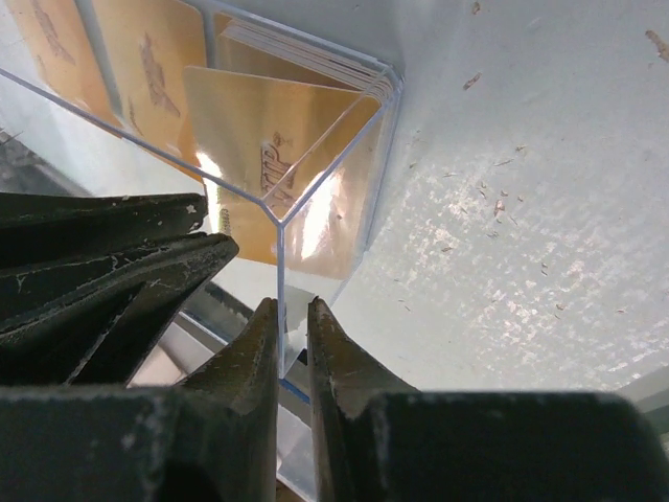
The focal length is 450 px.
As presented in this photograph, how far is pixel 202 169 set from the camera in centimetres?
19.6

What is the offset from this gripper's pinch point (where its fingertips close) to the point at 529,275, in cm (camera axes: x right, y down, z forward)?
(7.5, -1.0, 0.1)

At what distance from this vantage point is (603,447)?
0.03 m

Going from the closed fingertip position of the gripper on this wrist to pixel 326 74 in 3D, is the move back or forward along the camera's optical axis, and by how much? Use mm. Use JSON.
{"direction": "back", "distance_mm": 19}

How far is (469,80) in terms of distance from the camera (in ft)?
0.38

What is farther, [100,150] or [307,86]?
[100,150]

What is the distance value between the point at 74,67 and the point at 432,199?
0.603 ft

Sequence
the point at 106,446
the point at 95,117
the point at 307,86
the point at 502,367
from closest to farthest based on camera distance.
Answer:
1. the point at 106,446
2. the point at 307,86
3. the point at 502,367
4. the point at 95,117

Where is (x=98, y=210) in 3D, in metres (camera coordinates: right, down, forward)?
(-0.072, -0.012, 0.132)

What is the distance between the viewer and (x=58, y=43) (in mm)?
202

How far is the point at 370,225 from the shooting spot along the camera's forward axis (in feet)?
0.57

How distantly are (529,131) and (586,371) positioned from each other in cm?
9.6

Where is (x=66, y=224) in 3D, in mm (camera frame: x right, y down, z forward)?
(-79, -8, 126)

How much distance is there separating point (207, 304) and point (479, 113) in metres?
0.28

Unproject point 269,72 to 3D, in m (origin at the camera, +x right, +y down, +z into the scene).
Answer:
(-0.021, -0.055, 0.139)

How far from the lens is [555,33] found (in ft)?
0.32

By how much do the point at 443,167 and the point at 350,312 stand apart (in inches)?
4.41

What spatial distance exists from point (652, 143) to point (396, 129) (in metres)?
0.06

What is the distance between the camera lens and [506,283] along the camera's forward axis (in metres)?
0.16

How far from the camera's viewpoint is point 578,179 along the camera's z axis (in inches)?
4.65

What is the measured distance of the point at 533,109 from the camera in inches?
4.41

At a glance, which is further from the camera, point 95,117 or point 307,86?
point 95,117

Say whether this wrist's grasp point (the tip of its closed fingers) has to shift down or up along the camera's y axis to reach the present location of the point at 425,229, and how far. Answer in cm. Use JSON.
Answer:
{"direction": "up", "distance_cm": 2.5}

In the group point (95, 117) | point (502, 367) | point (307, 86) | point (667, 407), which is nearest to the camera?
point (307, 86)

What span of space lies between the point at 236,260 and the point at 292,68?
152mm

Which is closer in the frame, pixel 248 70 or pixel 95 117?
pixel 248 70

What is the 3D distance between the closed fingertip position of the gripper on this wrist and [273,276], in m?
0.11
